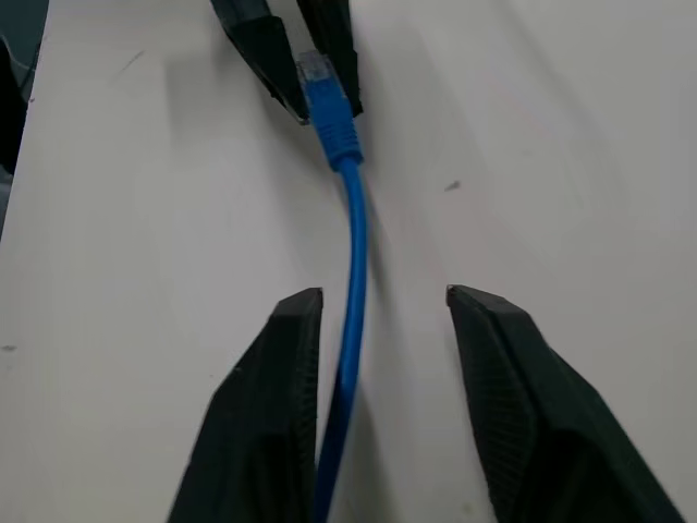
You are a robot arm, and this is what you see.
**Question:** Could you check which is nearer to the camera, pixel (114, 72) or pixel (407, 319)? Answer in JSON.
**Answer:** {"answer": "pixel (407, 319)"}

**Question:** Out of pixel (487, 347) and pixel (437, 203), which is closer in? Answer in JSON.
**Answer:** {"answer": "pixel (487, 347)"}

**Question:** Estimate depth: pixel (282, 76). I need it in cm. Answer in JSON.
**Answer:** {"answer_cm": 14.1}

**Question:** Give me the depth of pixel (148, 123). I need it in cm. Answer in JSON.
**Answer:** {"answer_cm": 18.1}

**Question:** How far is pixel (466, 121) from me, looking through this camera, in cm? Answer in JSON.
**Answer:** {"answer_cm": 17.8}

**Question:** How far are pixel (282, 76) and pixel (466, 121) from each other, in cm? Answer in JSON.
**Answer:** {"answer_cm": 8.0}

